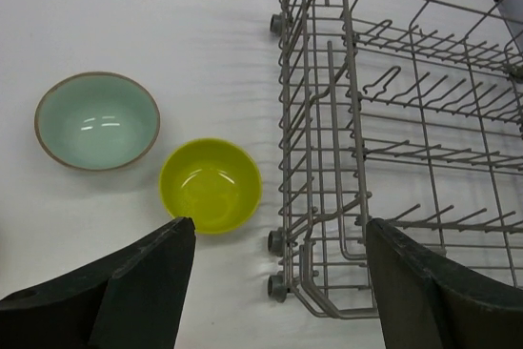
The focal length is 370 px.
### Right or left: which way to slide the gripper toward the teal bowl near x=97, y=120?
left

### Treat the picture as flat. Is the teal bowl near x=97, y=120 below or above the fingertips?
above

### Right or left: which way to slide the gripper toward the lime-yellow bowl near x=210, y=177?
left

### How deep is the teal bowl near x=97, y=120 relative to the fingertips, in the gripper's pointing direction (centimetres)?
25 centimetres

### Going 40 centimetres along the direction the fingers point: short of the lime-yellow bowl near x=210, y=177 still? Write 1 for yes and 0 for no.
0

